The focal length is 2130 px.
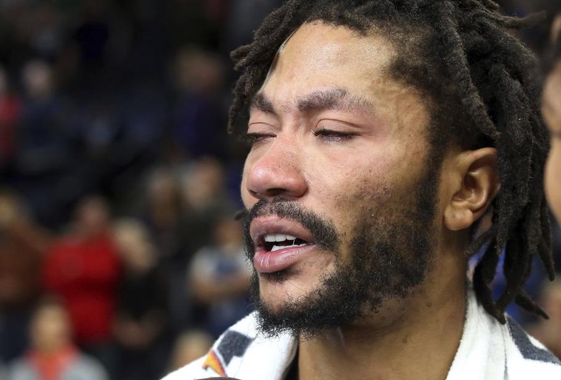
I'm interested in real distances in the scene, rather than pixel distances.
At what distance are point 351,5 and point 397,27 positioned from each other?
166mm

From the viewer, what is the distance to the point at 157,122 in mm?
22521

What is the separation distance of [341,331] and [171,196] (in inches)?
489

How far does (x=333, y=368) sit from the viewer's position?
5361 mm

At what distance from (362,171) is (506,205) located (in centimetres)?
48

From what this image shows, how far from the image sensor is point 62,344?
1471 centimetres

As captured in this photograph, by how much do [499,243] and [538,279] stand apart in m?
9.40

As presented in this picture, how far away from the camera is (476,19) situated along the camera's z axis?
217 inches

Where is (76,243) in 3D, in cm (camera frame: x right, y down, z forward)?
(-162, 43, 1691)

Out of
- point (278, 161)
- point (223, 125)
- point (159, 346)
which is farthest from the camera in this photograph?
point (223, 125)

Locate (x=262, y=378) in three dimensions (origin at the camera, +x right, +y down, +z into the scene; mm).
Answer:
(-46, 484, 5461)

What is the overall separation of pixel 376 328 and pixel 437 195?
36cm

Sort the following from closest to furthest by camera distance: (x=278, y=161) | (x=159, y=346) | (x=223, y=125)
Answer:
(x=278, y=161), (x=159, y=346), (x=223, y=125)

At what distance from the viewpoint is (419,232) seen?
17.0ft

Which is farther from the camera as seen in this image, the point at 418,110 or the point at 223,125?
the point at 223,125

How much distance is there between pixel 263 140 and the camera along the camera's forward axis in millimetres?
5423

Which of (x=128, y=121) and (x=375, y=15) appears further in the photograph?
(x=128, y=121)

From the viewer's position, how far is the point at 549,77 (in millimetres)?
3561

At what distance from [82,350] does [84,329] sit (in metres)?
0.17

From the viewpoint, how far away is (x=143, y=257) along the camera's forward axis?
54.6 ft

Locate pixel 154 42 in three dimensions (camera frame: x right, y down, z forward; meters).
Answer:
(-1.40, -1.63, 23.59)

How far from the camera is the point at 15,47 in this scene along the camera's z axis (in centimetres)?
2359

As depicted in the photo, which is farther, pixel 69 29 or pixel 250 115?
pixel 69 29
